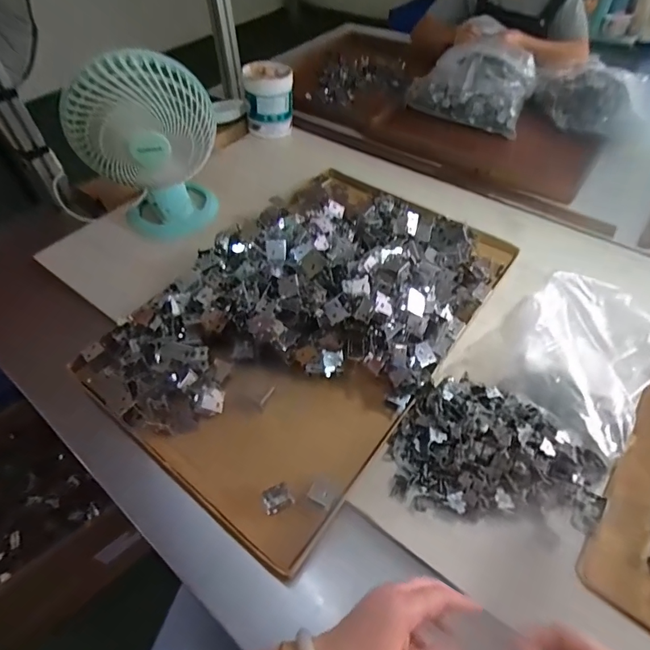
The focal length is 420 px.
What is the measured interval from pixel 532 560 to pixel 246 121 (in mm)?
1188

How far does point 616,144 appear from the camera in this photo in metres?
1.03

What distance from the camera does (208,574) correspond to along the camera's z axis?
56.7 centimetres

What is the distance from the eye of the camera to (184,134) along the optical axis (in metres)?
0.70

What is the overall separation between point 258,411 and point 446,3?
5.088 feet

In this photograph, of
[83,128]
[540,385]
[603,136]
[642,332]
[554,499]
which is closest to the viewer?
[554,499]

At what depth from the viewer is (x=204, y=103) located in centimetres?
71.1

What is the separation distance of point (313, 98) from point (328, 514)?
3.897ft

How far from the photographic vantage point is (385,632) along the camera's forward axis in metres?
0.34

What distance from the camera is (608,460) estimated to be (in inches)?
19.34

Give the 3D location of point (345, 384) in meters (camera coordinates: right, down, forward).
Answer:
(0.029, 0.085, 0.594)

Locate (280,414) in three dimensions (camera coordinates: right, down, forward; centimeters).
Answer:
(-6.1, 12.2, 57.1)

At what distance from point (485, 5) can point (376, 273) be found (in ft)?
4.36

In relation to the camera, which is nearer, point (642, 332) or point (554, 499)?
point (554, 499)

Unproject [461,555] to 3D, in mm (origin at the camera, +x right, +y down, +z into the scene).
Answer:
(158, 267, 483)

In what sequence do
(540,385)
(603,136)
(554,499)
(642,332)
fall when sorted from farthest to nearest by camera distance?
(603,136) → (642,332) → (540,385) → (554,499)

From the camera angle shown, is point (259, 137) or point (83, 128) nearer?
point (83, 128)

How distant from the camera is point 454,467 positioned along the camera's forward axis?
0.51 meters

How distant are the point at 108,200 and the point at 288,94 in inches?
21.36

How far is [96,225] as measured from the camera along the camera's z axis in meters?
0.93

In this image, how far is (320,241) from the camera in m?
0.69

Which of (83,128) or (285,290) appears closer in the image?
(285,290)

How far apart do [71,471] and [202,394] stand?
2.671 ft
